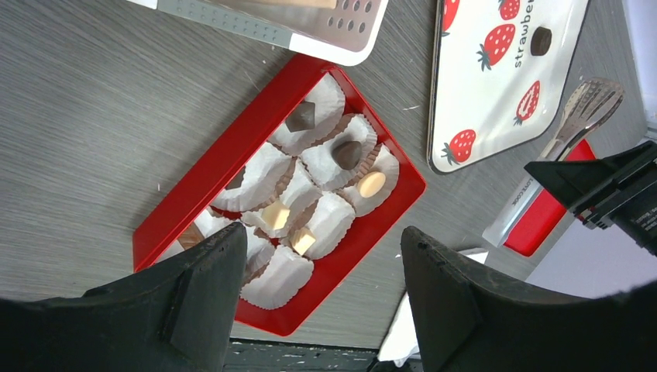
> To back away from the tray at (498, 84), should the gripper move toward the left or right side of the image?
left
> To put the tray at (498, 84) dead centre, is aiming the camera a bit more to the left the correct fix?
no
